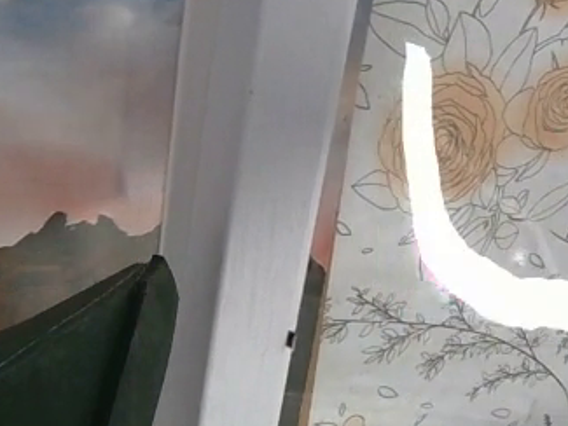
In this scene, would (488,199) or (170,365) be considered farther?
(488,199)

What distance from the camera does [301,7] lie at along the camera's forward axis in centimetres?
14.3

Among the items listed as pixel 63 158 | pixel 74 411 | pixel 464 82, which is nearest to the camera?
pixel 74 411

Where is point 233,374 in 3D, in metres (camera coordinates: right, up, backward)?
(-0.010, -0.036, -0.171)

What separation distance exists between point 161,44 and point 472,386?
15.2 centimetres

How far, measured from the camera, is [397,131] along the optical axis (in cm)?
19.5

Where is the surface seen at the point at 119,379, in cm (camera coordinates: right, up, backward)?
(-2.5, -2.6, -12.5)

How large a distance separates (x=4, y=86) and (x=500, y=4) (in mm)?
120

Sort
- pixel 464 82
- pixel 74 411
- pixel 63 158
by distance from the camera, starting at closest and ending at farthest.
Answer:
pixel 74 411 < pixel 63 158 < pixel 464 82

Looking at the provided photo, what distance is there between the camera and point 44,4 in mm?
153

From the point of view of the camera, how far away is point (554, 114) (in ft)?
0.691

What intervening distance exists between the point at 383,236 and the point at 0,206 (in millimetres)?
95

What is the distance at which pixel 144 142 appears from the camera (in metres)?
0.170

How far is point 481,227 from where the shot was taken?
21.8 centimetres

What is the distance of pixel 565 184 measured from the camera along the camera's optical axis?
0.733 feet

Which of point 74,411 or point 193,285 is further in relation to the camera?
point 193,285

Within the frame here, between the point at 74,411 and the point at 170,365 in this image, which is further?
the point at 170,365

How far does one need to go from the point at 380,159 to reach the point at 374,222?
0.018m

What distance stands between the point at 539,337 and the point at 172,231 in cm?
13.6

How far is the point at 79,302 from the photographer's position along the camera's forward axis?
0.123 metres

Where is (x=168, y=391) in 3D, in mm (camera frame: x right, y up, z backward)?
(-26, -42, -187)

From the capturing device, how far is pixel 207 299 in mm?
165

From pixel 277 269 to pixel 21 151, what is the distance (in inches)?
2.27
